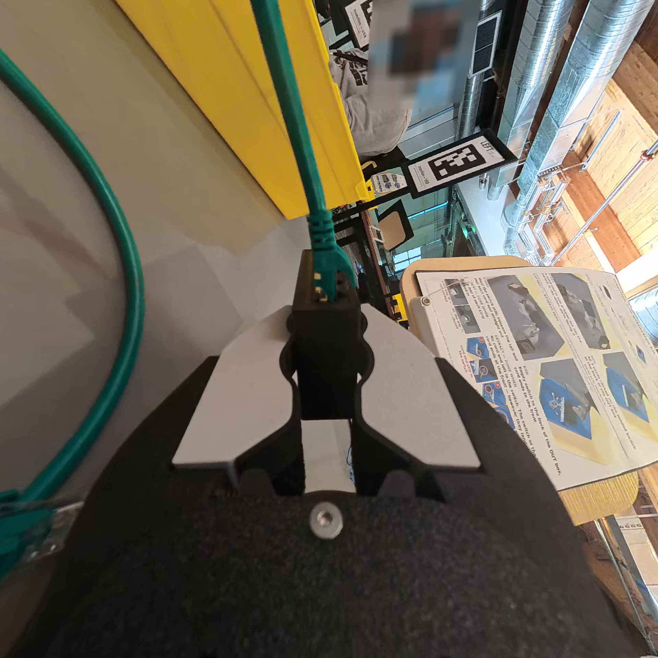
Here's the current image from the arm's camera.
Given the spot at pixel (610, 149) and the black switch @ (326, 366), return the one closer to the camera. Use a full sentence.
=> Comparing the spot at pixel (610, 149) and the black switch @ (326, 366), the smaller distance from the camera belongs to the black switch @ (326, 366).
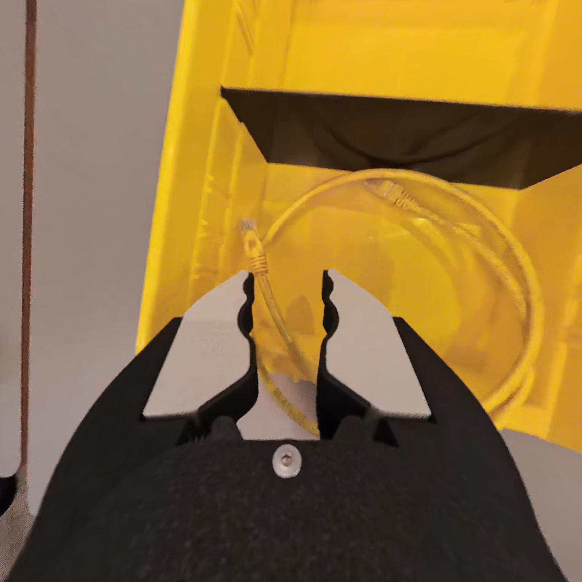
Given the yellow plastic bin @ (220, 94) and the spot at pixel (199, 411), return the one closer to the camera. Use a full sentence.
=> Comparing the yellow plastic bin @ (220, 94) and the spot at pixel (199, 411), the smaller distance from the camera belongs to the spot at pixel (199, 411).
